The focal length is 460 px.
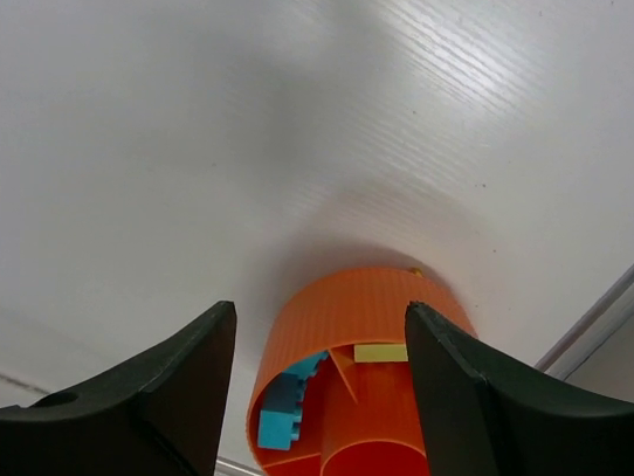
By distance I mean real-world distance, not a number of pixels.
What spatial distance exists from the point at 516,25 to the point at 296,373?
235mm

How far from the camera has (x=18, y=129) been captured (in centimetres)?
28.5

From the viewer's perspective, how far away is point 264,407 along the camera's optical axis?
261 millimetres

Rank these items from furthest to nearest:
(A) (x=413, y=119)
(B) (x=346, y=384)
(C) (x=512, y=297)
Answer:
(C) (x=512, y=297) → (A) (x=413, y=119) → (B) (x=346, y=384)

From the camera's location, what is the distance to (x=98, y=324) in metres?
0.35

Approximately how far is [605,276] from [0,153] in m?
0.41

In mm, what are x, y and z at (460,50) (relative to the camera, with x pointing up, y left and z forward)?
(102, -78, 250)

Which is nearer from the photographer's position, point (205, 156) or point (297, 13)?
point (297, 13)

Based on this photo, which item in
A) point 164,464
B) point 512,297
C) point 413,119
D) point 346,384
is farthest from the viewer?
point 512,297

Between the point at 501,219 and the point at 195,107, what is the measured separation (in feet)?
0.66

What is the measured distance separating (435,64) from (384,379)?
0.584 ft

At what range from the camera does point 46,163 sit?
0.966ft

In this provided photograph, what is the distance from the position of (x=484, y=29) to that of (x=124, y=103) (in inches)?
8.19

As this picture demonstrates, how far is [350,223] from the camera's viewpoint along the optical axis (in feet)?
0.99

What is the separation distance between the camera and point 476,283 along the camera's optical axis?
316mm

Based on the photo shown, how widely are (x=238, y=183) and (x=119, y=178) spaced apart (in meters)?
0.08

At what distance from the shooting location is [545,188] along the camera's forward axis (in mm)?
282

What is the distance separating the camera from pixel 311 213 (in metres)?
0.30

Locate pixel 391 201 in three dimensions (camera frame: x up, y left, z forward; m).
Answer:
(0.023, -0.047, 0.292)

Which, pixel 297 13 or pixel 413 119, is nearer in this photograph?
pixel 297 13

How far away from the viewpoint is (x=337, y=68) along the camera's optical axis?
25.8cm

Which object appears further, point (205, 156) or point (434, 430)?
point (205, 156)

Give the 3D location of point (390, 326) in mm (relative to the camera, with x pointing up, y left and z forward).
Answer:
(-45, -37, 232)
